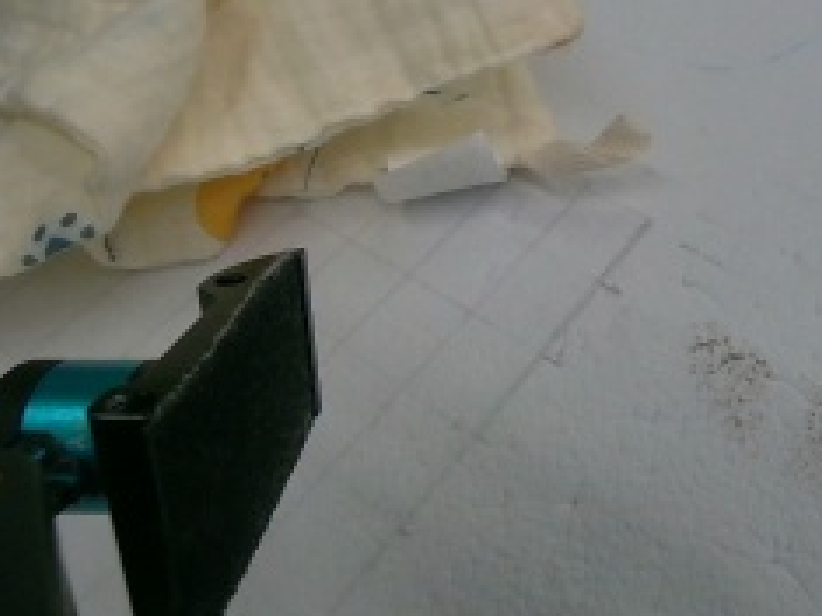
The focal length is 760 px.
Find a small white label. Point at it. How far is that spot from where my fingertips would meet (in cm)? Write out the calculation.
Where the fingertips would meet: at (573, 309), depth ~ 11.2 cm
Small white label: at (442, 169), depth ~ 19.9 cm
Forward = object depth - fingertip depth = 19.9 - 11.2 = 8.7 cm
Right of the fingertips ~ -2.7 cm
Down from the fingertips ~ -3.1 cm
Total distance = sqrt(forward**2 + right**2 + down**2) = sqrt(8.7**2 + (-2.7)**2 + (-3.1)**2) = 9.6 cm
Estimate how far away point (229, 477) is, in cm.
7.6
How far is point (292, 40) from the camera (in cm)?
19.6
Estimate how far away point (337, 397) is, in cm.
16.5
